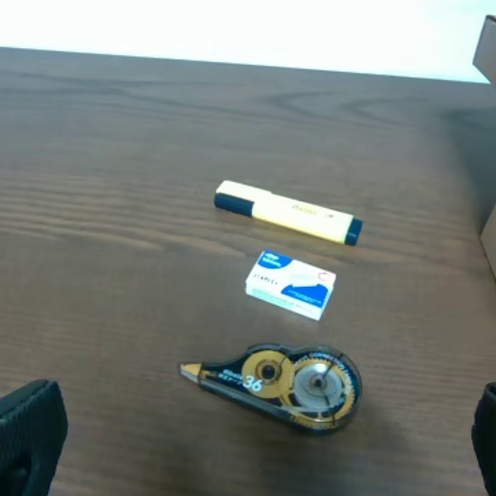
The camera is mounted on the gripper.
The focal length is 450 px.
Query: Give me the fingertip distance to the yellow highlighter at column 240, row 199. [centimetres] Just the number.
Result: 26.6
